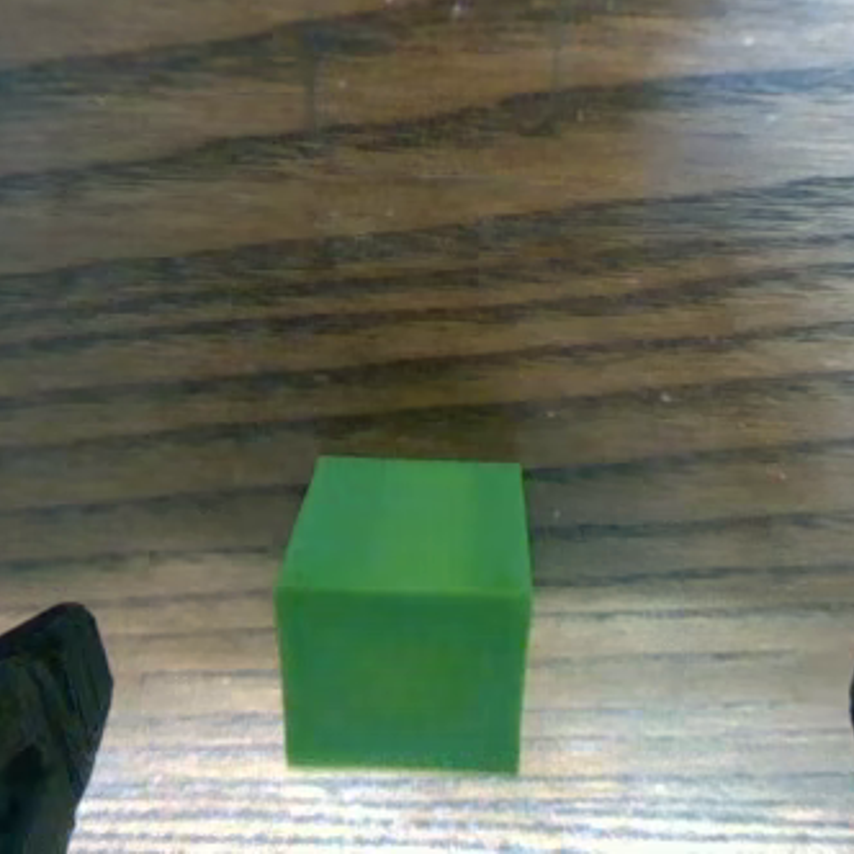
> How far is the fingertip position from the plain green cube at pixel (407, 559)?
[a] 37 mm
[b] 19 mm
[b]
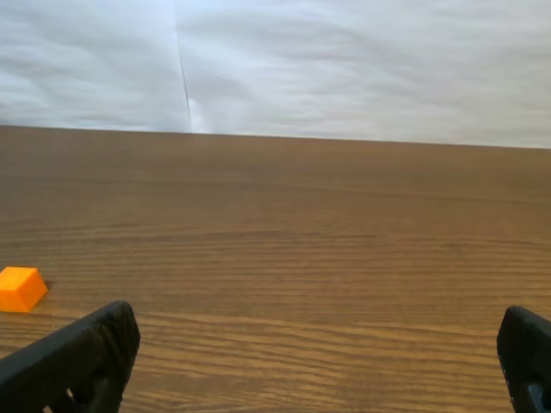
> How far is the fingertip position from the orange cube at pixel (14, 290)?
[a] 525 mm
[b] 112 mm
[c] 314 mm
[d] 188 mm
[c]
